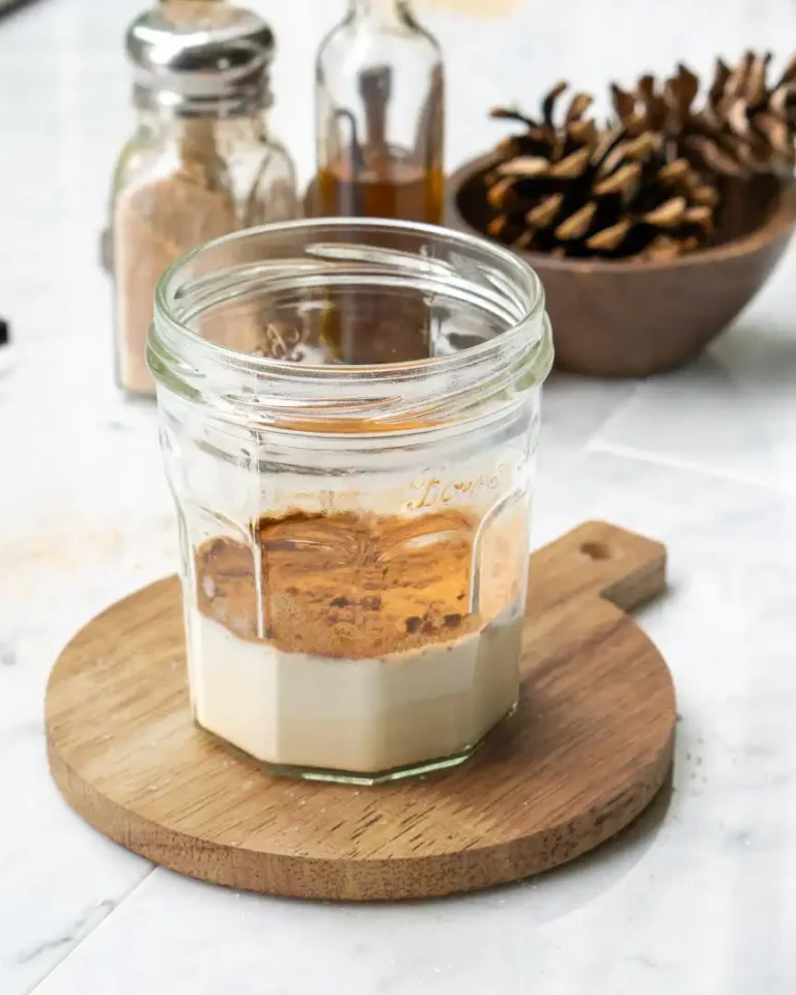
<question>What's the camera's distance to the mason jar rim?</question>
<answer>~45.6 centimetres</answer>
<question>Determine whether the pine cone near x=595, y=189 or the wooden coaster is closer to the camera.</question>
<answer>The wooden coaster</answer>
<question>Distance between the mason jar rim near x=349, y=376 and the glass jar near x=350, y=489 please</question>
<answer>~2.8 centimetres</answer>
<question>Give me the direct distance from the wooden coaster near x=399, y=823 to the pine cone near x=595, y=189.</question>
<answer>~25.4 centimetres</answer>
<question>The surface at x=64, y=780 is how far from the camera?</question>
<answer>~49.3 centimetres</answer>
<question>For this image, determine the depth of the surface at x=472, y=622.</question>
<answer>~49.1 centimetres</answer>
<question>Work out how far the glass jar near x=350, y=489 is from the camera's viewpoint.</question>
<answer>~47.3 centimetres</answer>
